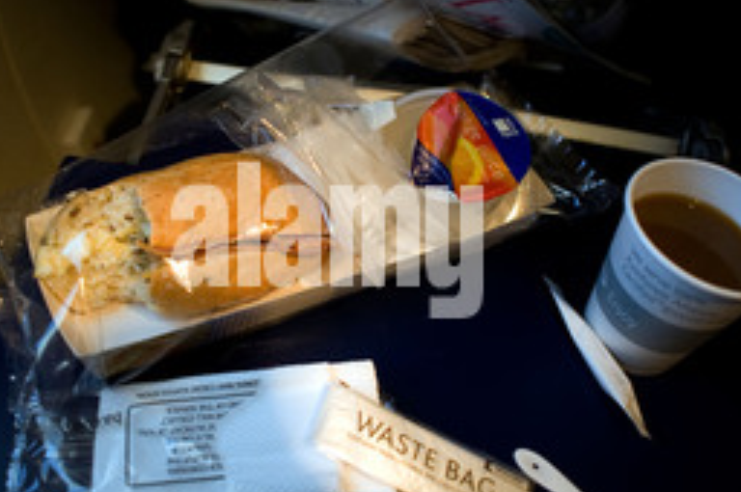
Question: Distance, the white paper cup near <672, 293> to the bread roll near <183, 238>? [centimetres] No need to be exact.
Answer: 20 centimetres

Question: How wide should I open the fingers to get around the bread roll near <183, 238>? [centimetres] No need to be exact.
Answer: 6 centimetres

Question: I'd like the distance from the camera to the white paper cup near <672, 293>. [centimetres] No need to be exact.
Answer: 30 centimetres

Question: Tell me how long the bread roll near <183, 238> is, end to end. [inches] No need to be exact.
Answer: 5 inches

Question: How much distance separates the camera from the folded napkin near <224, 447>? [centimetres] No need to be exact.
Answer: 32 centimetres

